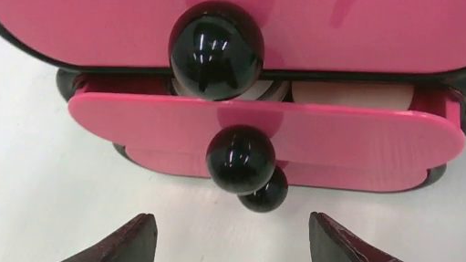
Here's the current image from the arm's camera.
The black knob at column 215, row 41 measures 3.0 centimeters across.
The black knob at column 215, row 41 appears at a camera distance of 11.9 centimeters.
